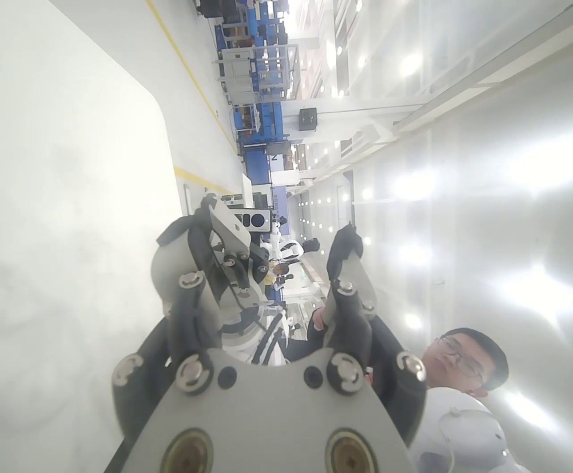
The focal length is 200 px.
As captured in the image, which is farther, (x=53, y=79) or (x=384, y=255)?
(x=384, y=255)

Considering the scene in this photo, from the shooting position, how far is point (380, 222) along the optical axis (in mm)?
5255

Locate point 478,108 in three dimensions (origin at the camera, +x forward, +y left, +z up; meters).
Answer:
(3.336, -3.390, 2.110)

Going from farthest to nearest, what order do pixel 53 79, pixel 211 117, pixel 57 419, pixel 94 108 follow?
pixel 211 117 > pixel 94 108 > pixel 53 79 > pixel 57 419

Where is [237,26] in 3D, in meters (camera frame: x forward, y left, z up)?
(4.159, 0.794, 4.345)

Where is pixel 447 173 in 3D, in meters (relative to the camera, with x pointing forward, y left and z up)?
(3.791, -3.274, 1.173)

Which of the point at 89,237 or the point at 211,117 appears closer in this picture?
the point at 89,237

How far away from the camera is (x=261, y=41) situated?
4.328m

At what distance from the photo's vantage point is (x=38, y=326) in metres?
0.207

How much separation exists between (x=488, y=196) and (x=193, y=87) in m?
4.883

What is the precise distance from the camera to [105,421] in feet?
0.889

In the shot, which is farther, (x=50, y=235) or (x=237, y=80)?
(x=237, y=80)

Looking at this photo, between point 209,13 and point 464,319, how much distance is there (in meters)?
6.962

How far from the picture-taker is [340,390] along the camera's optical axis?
5.4 cm

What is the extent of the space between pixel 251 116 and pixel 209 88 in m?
1.544

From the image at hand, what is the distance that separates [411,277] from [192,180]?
4.978 meters

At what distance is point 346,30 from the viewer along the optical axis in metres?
4.642

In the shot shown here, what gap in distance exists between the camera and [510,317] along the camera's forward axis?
318.8 cm

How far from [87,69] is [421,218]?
525.8 centimetres

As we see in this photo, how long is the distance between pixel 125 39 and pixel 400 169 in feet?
16.877

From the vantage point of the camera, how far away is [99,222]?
29.7 cm

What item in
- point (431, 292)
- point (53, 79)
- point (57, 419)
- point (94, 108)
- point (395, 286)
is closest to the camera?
point (57, 419)

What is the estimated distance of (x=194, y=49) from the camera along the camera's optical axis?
9.587 feet
